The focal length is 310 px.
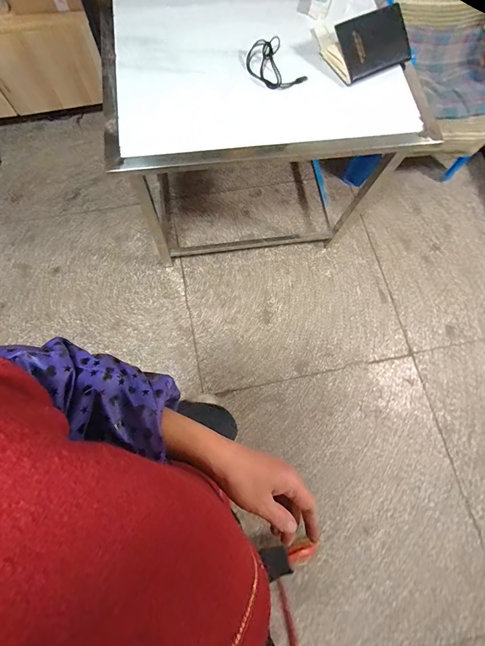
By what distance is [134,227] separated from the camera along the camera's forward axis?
55.06 inches

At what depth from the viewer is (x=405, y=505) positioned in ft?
4.082

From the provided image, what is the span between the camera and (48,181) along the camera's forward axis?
1.427 metres

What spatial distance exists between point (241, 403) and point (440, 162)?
159.9cm

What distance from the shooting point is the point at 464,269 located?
4.932 feet

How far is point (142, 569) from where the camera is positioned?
0.170m

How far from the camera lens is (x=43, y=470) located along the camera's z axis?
0.153 m

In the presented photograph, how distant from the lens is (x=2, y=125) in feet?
4.504

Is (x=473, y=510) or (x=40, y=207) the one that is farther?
(x=40, y=207)

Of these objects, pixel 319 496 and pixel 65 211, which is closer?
pixel 319 496

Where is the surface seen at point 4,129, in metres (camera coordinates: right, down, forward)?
(-1.154, -0.942, 1.379)

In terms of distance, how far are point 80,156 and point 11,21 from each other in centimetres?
50.8

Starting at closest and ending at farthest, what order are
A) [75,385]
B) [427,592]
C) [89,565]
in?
[89,565], [75,385], [427,592]

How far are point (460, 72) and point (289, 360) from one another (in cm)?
147.0

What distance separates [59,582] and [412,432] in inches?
55.44

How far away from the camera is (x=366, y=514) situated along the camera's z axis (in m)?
1.230

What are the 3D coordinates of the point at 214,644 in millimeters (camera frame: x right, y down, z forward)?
(-16, 171, 182)

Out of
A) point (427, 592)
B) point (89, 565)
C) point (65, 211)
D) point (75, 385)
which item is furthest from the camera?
point (65, 211)

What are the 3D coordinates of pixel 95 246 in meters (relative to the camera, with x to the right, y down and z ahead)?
(-0.673, -0.355, 1.367)

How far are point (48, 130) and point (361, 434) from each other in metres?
2.012

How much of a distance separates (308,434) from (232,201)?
109.4cm

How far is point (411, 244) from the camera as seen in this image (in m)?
1.524

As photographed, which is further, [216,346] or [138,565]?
[216,346]
